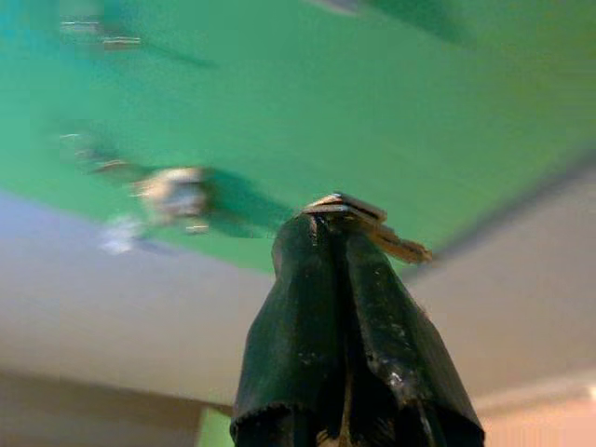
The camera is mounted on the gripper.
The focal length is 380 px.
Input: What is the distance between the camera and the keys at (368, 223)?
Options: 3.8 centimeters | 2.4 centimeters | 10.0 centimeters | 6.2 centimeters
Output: 10.0 centimeters
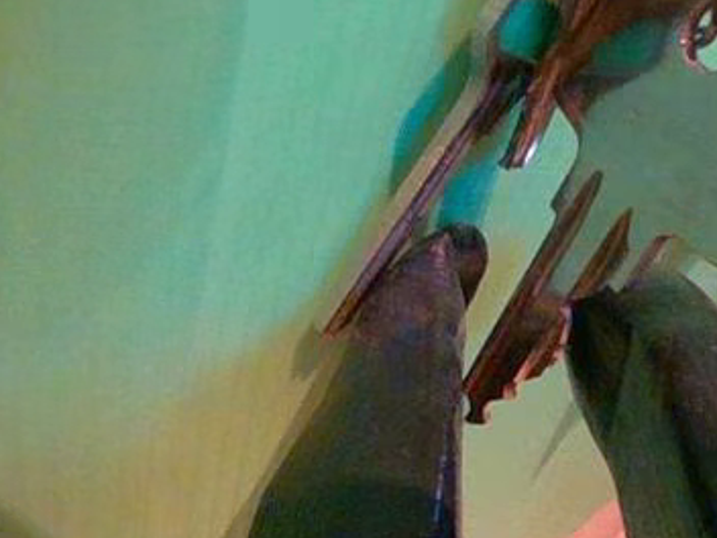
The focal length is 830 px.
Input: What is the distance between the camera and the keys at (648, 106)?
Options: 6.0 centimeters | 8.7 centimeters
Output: 8.7 centimeters
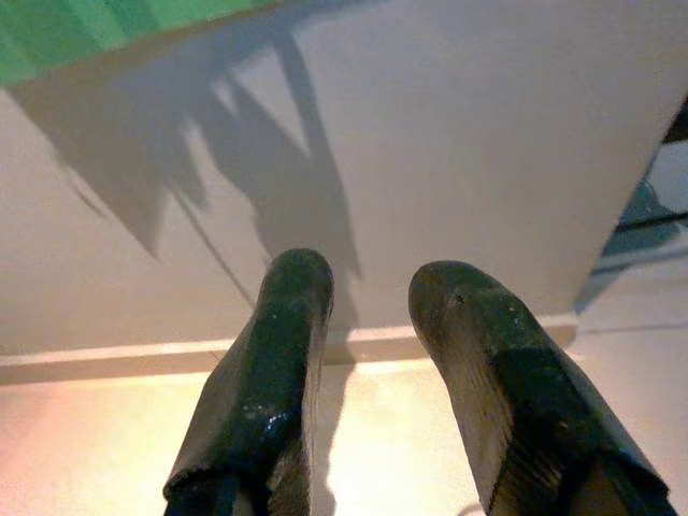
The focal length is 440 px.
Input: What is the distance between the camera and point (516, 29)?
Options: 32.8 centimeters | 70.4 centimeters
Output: 32.8 centimeters
